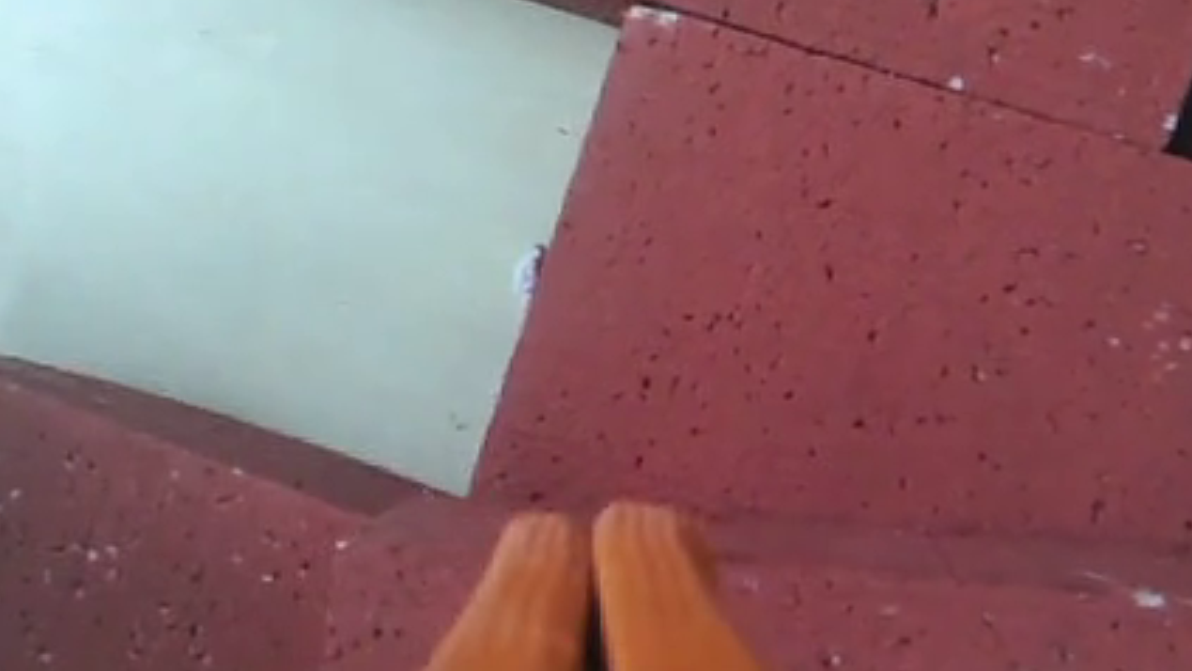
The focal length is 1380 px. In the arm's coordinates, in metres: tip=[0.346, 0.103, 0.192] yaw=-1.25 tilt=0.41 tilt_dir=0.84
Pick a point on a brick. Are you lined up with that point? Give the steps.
Brick: pixel (843, 291)
Where the gripper would land: (756, 402)
Offset right in the picture ≈ 0.017 m
Offset up in the picture ≈ 0.023 m
Picture right, in the arm's axes = (cos(yaw), sin(yaw)) = (cos(-1.25), sin(-1.25)) = (0.315, -0.949)
Picture up, in the arm's axes = (-sin(yaw), cos(yaw)) = (0.949, 0.315)
Move = offset right × picture right + offset up × picture up = 0.017 × (0.315, -0.949) + 0.023 × (0.949, 0.315) = (0.027, -0.009) m
Target = tip + move = (0.346, 0.103) + (0.027, -0.009) = (0.373, 0.094) m
Length of the move = √(0.027² + (-0.009)²) = 0.028 m
Lined up (within 0.02 m)? 0.028 ≥ 0.02, so no
